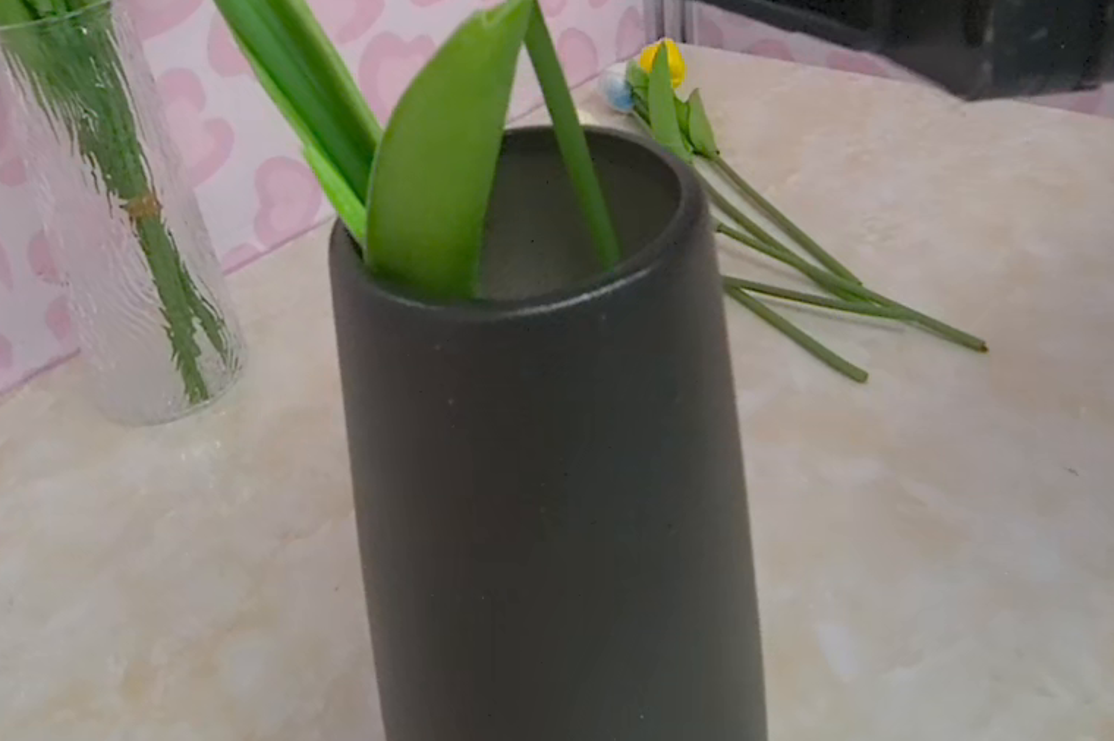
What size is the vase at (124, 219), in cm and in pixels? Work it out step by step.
Actual span ≈ 19.5 cm
Edges: (65, 13), (181, 416)
Span in pixels = √((181 − 65)² + (416 − 13)²) = 419 px
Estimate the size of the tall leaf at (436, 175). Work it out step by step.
Actual span ≈ 4.4 cm
Edges: (411, 290), (471, 16)
Span in pixels = √((471 − 411)² + (290 − 16)²) = 280 px
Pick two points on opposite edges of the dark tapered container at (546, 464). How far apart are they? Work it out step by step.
Actual span ≈ 7.5 cm
Edges: (374, 646), (755, 604)
Span in pixels = √((755 − 374)² + (646 − 604)²) = 383 px
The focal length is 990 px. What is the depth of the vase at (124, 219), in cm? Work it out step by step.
Distance = focal length × actual span ÷ span in pixels = 990 × 19.5 ÷ 419 = 46.1 cm
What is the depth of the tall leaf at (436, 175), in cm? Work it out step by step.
Distance = focal length × actual span ÷ span in pixels = 990 × 4.4 ÷ 280 = 15.6 cm
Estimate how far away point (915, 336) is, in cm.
47.1
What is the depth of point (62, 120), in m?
0.46
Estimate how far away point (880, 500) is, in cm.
38.9
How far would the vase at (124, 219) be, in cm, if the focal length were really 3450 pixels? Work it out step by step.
Distance = focal length × actual span ÷ span in pixels = 3450 × 19.5 ÷ 419 = 160.6 cm
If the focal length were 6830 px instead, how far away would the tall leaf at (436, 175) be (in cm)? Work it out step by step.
Distance = focal length × actual span ÷ span in pixels = 6830 × 4.4 ÷ 280 = 107.3 cm
